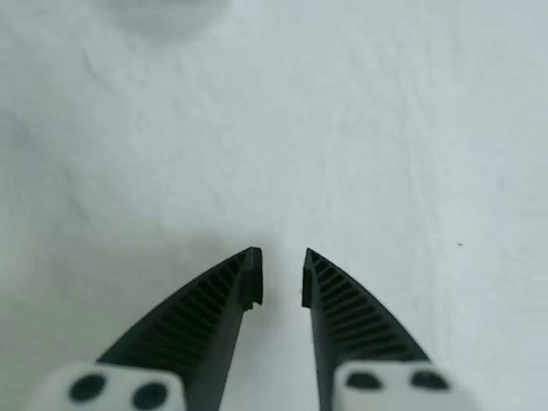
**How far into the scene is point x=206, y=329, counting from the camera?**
It's 93 mm away.

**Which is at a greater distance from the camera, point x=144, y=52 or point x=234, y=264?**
Farther: point x=144, y=52

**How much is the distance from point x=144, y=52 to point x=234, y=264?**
I'd say 90 mm.

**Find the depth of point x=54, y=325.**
The camera is 134 mm from point x=54, y=325.

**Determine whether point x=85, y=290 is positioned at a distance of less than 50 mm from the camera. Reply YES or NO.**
NO

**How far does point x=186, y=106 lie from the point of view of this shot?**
Roughly 147 mm from the viewpoint.

